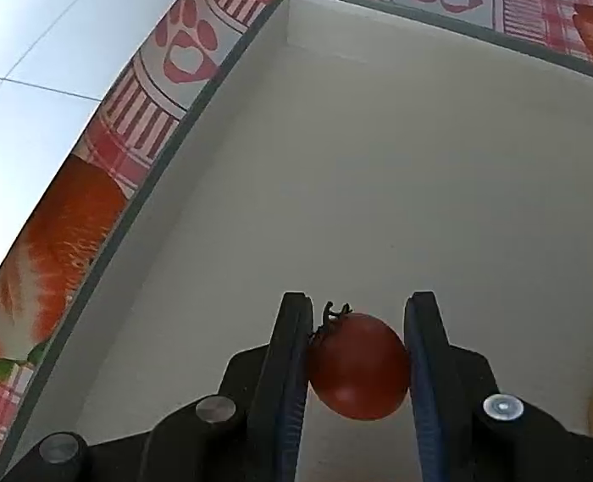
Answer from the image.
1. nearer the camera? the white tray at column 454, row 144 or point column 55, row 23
white tray at column 454, row 144
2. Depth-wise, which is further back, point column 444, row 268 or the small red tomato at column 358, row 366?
point column 444, row 268
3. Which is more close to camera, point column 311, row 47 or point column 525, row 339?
point column 525, row 339
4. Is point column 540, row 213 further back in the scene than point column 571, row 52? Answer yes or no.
No
